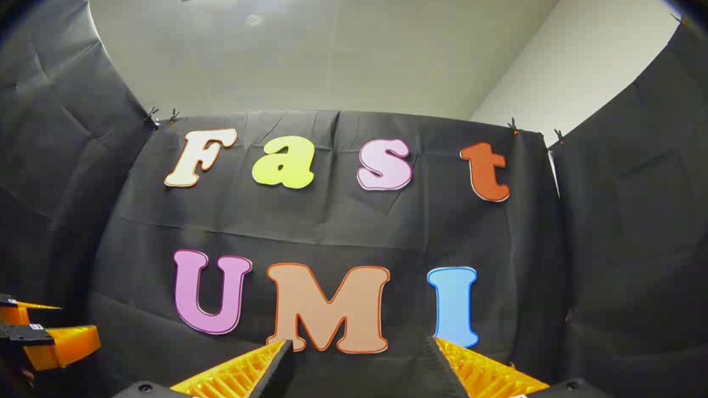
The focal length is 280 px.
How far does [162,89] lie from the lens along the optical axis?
78.59 inches

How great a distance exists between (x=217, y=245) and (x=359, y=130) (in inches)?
27.32

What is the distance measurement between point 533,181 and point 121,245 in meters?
1.584

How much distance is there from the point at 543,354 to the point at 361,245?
2.369 ft

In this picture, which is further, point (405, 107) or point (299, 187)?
point (405, 107)

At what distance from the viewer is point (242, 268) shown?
0.765m

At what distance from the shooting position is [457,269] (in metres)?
0.752

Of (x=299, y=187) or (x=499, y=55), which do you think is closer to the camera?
(x=299, y=187)

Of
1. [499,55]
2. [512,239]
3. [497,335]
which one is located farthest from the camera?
[499,55]

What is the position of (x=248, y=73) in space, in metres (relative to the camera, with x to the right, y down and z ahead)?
(-0.860, -1.216, 2.023)

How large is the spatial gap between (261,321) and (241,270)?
0.182 m

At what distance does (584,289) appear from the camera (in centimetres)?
65.3

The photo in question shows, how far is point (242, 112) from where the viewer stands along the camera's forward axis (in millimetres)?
1132

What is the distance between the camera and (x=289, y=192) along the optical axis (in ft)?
2.998

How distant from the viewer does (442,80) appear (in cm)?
210.7

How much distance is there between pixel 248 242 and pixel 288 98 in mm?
1951

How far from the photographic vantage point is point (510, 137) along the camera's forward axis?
104.3 cm

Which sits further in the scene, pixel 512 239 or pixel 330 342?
pixel 512 239

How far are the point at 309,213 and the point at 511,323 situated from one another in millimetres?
731

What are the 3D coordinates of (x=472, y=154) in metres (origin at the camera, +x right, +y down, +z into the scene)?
(0.437, -0.199, 0.975)

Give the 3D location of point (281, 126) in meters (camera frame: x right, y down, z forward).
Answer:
(-0.288, -0.340, 1.085)

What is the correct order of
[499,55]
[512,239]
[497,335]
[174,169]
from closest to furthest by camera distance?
[497,335] < [512,239] < [174,169] < [499,55]

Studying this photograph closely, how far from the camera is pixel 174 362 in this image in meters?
0.601
